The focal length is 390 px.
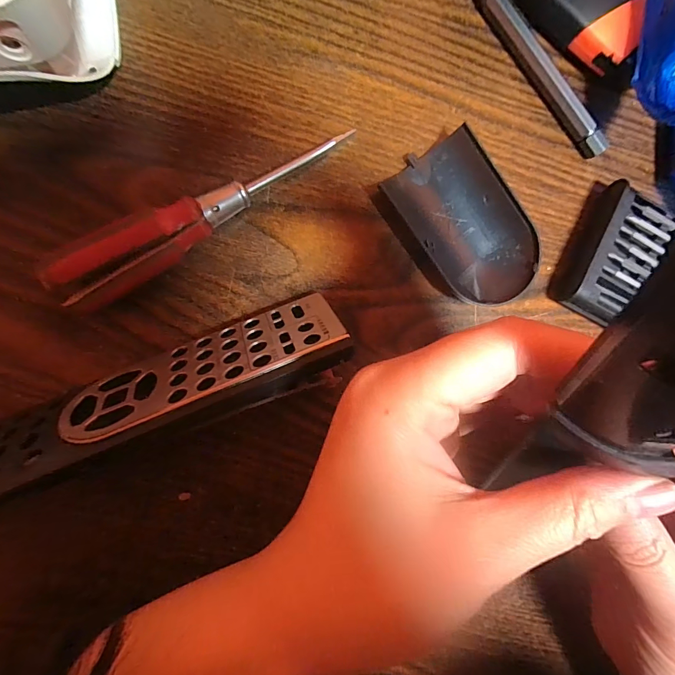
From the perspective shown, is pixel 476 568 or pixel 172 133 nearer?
pixel 476 568

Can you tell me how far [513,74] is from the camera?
0.643 feet

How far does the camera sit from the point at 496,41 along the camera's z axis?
0.633 ft

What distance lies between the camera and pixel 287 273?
18.3cm

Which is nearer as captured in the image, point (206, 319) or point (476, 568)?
point (476, 568)

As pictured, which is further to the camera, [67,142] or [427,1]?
[427,1]

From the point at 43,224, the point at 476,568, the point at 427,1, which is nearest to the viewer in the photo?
the point at 476,568

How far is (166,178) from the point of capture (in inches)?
6.84

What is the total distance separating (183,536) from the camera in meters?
0.176

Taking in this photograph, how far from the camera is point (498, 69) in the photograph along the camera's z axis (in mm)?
195

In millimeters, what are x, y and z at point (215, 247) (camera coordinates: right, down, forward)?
(-55, -40, 177)

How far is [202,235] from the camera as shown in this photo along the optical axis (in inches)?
6.47

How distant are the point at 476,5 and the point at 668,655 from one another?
0.898ft

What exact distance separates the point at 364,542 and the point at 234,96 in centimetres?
18.6

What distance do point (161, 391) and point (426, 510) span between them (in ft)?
0.336

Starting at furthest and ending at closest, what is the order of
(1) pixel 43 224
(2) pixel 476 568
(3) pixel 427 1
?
(3) pixel 427 1
(1) pixel 43 224
(2) pixel 476 568

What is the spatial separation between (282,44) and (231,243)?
0.307ft

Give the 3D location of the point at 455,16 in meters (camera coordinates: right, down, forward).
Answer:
(0.057, -0.155, 0.191)

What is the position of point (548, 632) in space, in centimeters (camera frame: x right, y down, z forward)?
(10.9, 15.2, 20.3)

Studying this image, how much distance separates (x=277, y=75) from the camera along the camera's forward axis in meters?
0.180

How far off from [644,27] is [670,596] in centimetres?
22.7

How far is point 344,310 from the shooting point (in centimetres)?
18.6
